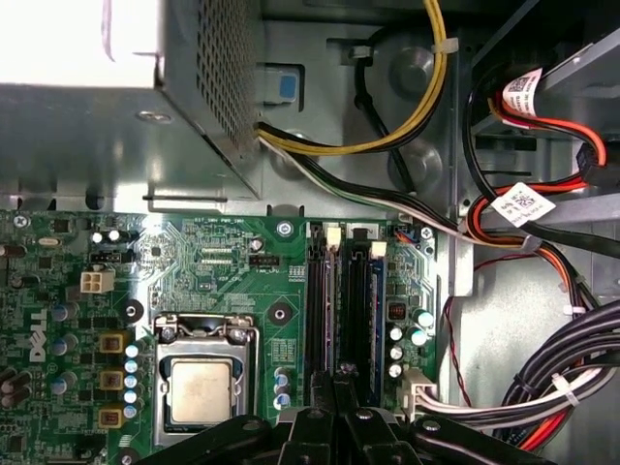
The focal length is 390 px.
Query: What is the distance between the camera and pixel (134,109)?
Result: around 2.5 inches
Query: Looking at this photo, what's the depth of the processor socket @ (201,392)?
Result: around 7.4 inches
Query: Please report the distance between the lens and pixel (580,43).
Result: around 4.9 inches
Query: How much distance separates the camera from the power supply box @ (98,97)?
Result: around 2.3 inches
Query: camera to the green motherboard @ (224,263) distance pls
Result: around 7.7 inches
